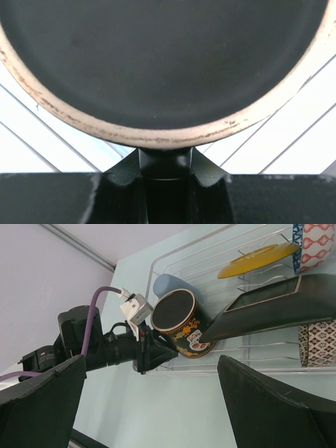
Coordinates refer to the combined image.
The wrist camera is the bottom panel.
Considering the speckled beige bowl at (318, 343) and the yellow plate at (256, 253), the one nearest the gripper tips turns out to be the speckled beige bowl.
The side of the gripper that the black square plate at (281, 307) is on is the right.
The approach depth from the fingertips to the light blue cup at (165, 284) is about 33.4 centimeters.
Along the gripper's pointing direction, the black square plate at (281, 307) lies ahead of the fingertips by 12.4 centimeters.
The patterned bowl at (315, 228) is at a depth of 32.2 centimeters.
